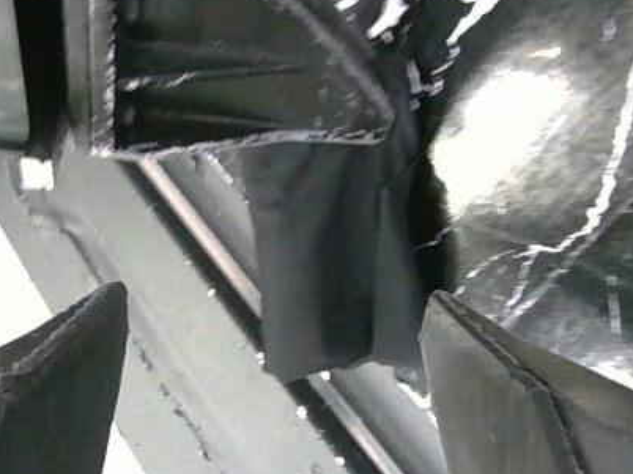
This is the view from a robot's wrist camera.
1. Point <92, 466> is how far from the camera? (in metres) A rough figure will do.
About 0.12 m from the camera.
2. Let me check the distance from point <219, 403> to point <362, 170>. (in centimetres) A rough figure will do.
It comes to 13 cm.
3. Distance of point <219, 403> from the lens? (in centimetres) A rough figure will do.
26 cm, roughly.
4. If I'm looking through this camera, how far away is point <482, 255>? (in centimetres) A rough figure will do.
18 cm, roughly.
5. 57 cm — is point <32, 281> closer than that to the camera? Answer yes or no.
yes
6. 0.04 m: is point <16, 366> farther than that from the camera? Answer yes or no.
yes
